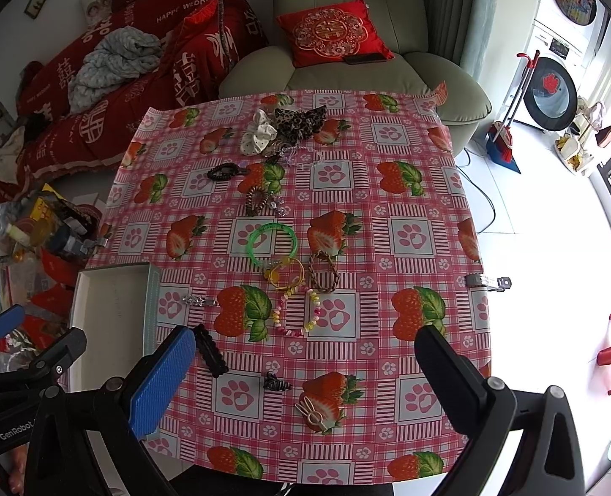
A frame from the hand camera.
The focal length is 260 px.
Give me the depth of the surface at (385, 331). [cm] Approximately 33.1cm.
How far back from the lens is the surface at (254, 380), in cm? The depth is 31.7cm.
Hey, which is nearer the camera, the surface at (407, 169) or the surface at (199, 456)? I'd say the surface at (199, 456).
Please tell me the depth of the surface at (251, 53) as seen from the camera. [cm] Roughly 85.1cm.
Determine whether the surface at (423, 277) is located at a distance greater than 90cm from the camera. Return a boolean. false
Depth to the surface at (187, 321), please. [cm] Around 35.8cm.
